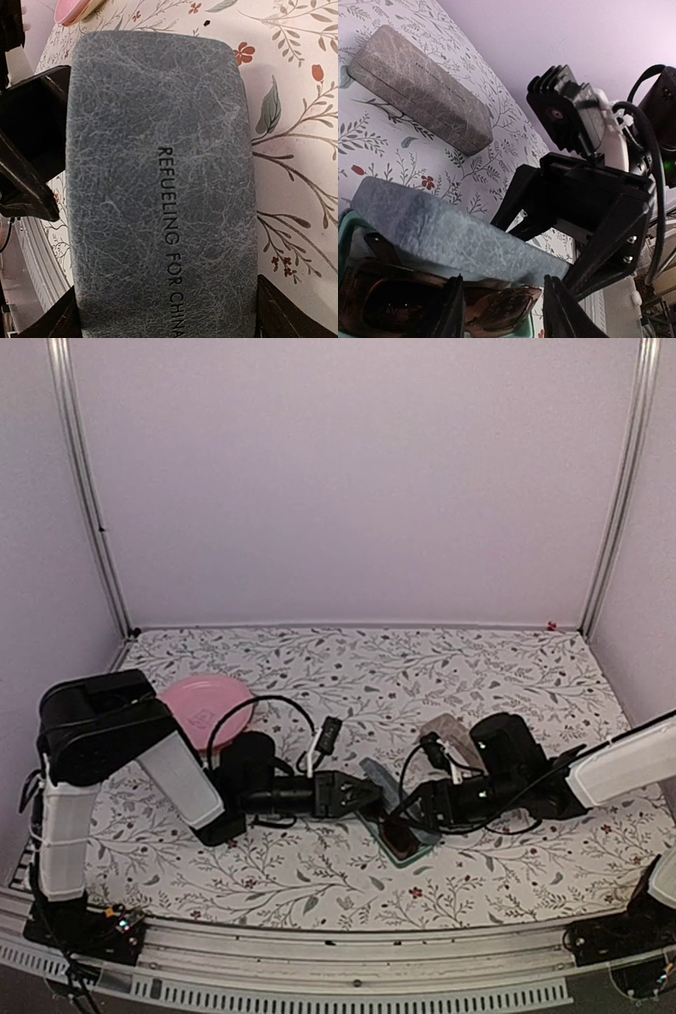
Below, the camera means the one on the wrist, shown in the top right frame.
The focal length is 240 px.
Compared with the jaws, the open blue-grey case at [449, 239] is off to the left.
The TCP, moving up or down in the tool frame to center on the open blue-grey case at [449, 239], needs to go 0.043 m up.
